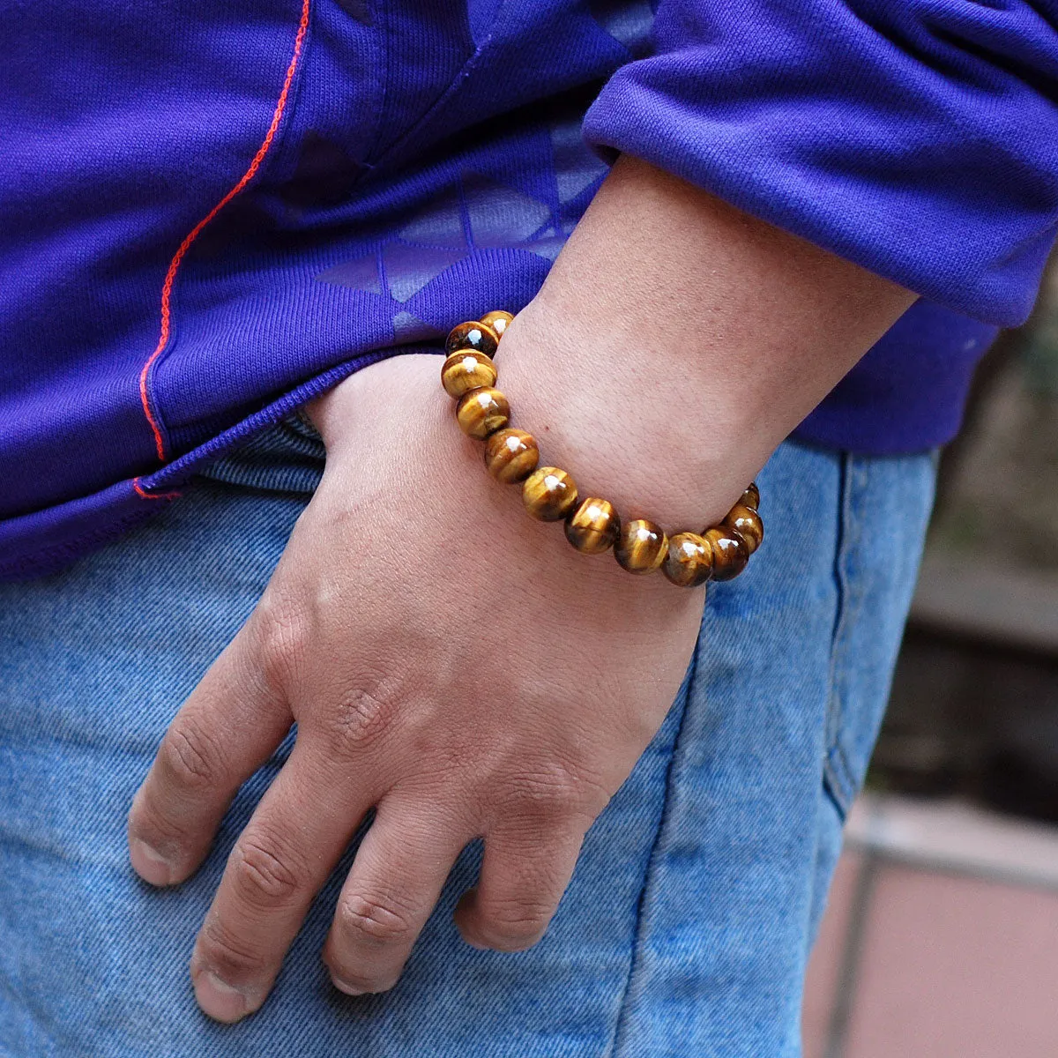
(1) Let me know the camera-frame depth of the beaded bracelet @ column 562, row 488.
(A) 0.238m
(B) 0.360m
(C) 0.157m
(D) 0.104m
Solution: B
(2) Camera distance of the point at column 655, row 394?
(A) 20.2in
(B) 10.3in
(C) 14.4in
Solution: C
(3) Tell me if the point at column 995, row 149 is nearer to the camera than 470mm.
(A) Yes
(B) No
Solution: A
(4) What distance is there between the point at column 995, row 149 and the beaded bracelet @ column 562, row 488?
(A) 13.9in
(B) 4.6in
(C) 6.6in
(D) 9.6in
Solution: B
